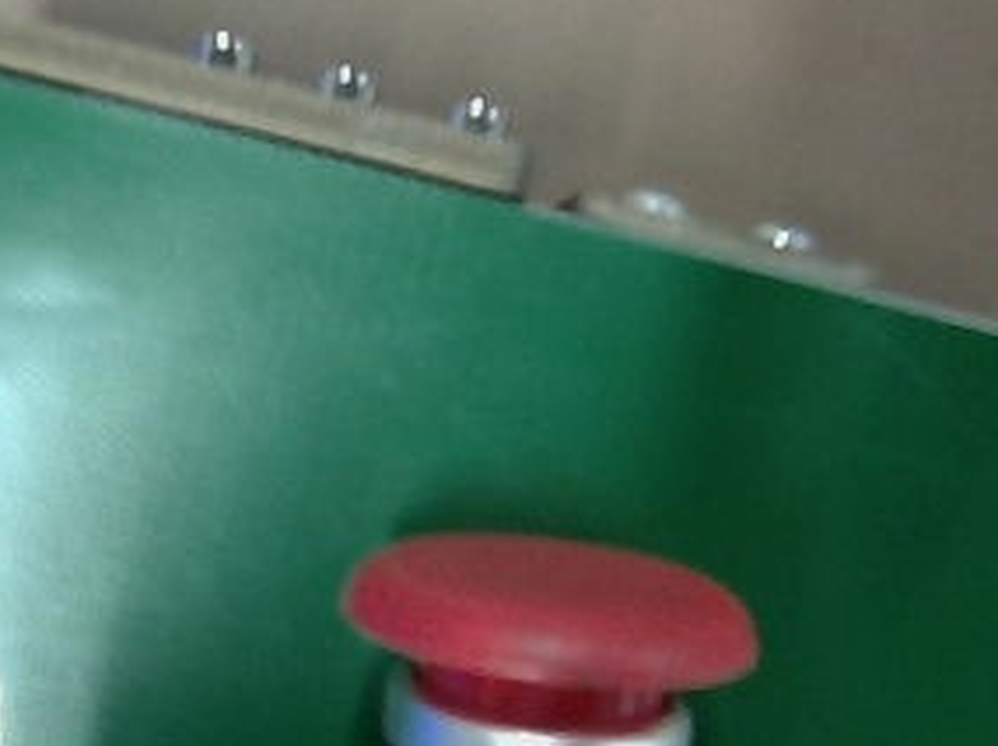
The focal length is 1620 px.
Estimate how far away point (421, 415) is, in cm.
17.8
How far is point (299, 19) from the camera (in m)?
0.24
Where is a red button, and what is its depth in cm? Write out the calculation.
Position in the image: (530, 632)
Edges: (343, 604), (755, 663)
Size in the image = sqrt((755 - 343)**2 + (663 - 604)**2) = 416 px
Physical size ~ 4.3 cm
Distance = focal length * physical size / size in the image = 1620 * 4.3 / 416 = 16.7 cm
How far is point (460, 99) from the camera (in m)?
0.24
